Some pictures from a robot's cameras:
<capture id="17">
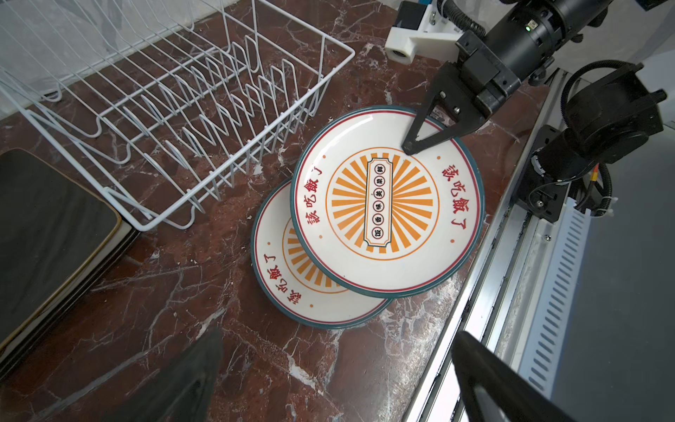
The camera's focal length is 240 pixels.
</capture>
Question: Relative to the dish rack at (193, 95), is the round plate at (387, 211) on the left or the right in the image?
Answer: right

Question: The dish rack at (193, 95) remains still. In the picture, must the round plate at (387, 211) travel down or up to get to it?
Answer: up

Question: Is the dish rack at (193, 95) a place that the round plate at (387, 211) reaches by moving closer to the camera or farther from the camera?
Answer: farther

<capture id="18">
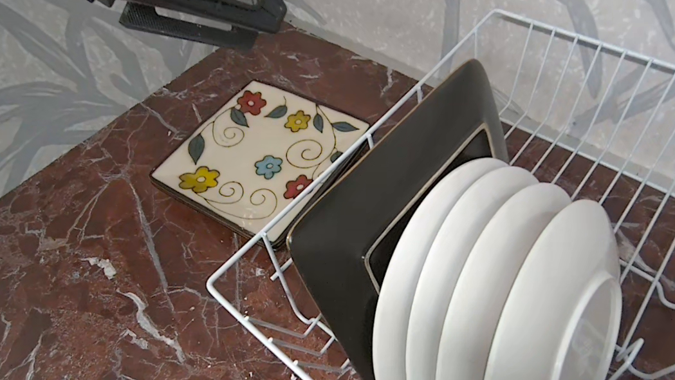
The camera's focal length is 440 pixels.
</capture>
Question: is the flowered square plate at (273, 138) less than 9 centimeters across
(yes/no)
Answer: no

